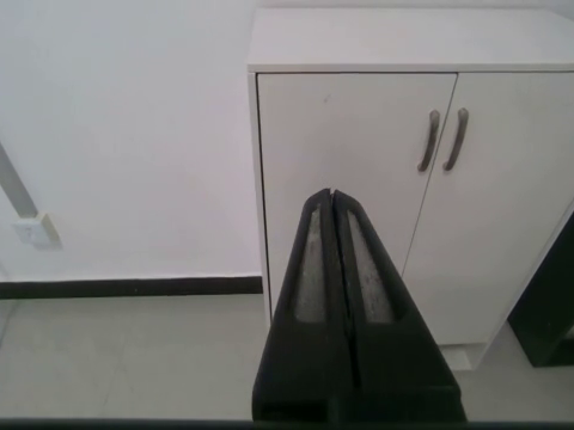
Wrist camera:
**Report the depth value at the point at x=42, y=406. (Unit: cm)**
~81.2 centimetres

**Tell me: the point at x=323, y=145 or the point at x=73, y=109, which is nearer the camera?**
the point at x=323, y=145

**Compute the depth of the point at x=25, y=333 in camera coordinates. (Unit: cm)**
~93.7 centimetres

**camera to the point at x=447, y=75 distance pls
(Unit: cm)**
~41.7 centimetres

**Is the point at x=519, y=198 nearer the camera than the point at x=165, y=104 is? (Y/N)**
Y

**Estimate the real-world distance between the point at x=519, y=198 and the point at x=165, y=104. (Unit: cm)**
~58.3 centimetres

